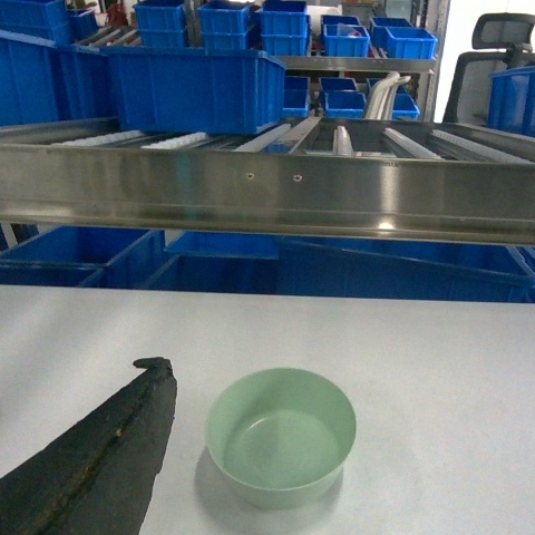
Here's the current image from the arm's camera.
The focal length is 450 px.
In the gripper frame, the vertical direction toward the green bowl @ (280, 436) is down.
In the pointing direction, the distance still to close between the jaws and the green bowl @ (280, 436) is 19 centimeters.
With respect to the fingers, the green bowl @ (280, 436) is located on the left.
